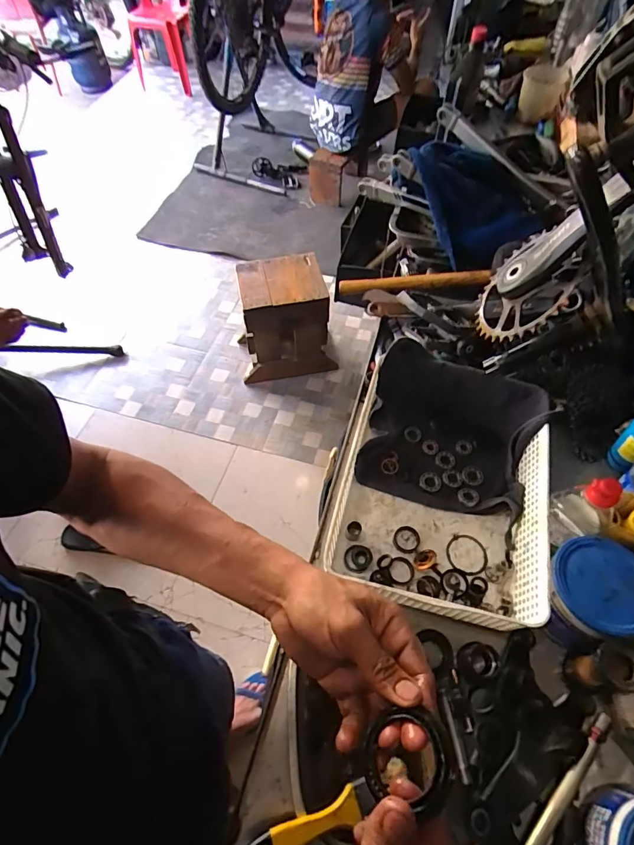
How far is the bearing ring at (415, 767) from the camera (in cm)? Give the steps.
Edges: (417, 707), (417, 819)
Actual size ≈ 6.9 cm
Size in pixels = 819 − 707 = 112 px
Focal length ≈ 440 px
Depth = focal length × actual size / size in pixels = 440 × 6.9 / 112 = 27.1 cm
